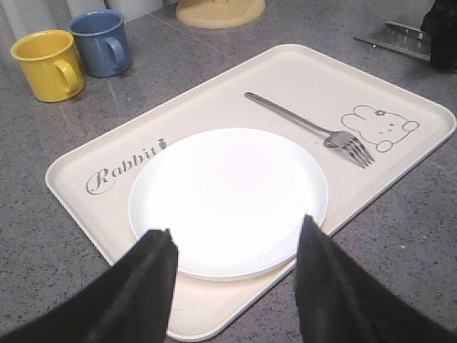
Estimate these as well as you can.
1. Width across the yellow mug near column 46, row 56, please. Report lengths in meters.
Maybe 0.063 m.
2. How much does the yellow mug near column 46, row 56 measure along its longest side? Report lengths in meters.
Approximately 0.092 m.
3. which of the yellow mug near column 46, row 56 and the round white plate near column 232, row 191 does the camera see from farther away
My answer is the yellow mug.
